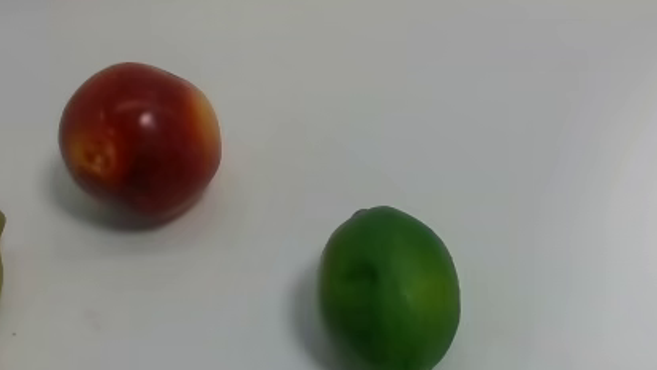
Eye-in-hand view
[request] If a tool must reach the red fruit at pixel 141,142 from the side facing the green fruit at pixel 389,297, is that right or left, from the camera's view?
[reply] right
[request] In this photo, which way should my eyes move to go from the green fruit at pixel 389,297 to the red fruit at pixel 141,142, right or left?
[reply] left
